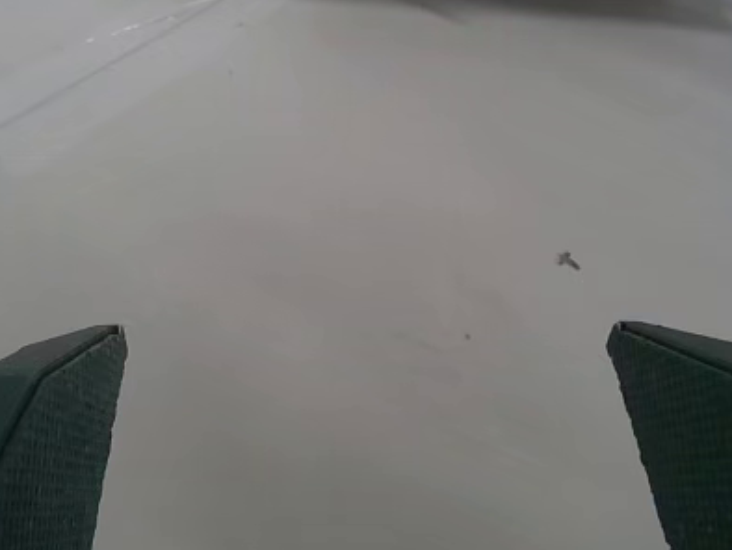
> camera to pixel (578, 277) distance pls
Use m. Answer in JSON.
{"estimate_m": 0.230}
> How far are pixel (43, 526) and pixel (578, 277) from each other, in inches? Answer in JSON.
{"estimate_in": 7.5}
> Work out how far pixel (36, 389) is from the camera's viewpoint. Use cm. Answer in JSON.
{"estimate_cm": 7.1}
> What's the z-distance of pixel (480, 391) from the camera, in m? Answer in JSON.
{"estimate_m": 0.194}
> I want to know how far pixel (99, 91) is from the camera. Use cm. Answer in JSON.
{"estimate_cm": 28.0}
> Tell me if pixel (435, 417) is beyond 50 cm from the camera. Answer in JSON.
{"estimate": false}
